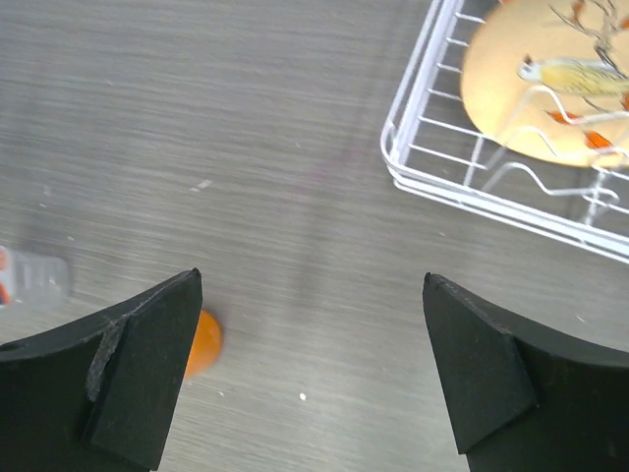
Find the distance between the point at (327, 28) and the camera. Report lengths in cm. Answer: Around 42.6 centimeters.
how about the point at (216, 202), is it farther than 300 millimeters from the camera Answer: yes
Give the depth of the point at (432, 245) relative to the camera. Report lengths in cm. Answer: 37.3 centimeters.
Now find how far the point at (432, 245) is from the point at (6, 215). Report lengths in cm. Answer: Roughly 47.3 centimeters.
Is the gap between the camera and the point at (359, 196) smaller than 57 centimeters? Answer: yes
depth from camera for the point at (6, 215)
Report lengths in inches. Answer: The camera is 17.1 inches from the point at (6, 215).
